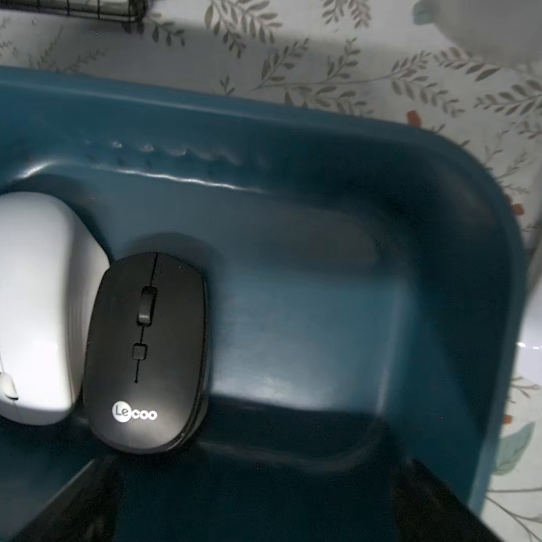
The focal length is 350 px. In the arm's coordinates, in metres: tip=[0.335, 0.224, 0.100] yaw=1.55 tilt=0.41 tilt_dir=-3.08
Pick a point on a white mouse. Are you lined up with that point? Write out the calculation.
White mouse: pixel (33, 262)
Going straight down, the gripper lands at: (268, 375)
Offset right in the picture ≈ -0.106 m
Offset up in the picture ≈ 0.054 m
Picture right, in the arm's axes = (cos(yaw), sin(yaw)) = (cos(1.55), sin(1.55)) = (0.021, 1.000)
Picture up, in the arm's axes = (-sin(yaw), cos(yaw)) = (-1.000, 0.021)
Move = offset right × picture right + offset up × picture up = -0.106 × (0.021, 1.000) + 0.054 × (-1.000, 0.021) = (-0.056, -0.105) m
New position = tip + move = (0.335, 0.224) + (-0.056, -0.105) = (0.279, 0.119) m
Distance to move = √((-0.056)² + (-0.105)²) = 0.119 m
Lined up (within 0.02 m)? 0.119 ≥ 0.02, so no
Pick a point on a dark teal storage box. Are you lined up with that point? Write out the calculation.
Dark teal storage box: pixel (344, 226)
Going straight down, the gripper lands at: (268, 375)
Offset right in the picture ≈ 0.037 m
Offset up in the picture ≈ 0.073 m
Picture right, in the arm's axes = (cos(yaw), sin(yaw)) = (cos(1.55), sin(1.55)) = (0.021, 1.000)
Picture up, in the arm's axes = (-sin(yaw), cos(yaw)) = (-1.000, 0.021)
Move = offset right × picture right + offset up × picture up = 0.037 × (0.021, 1.000) + 0.073 × (-1.000, 0.021) = (-0.072, 0.039) m
New position = tip + move = (0.335, 0.224) + (-0.072, 0.039) = (0.263, 0.263) m
Distance to move = √((-0.072)² + 0.039²) = 0.082 m
Lined up (within 0.02 m)? 0.082 ≥ 0.02, so no
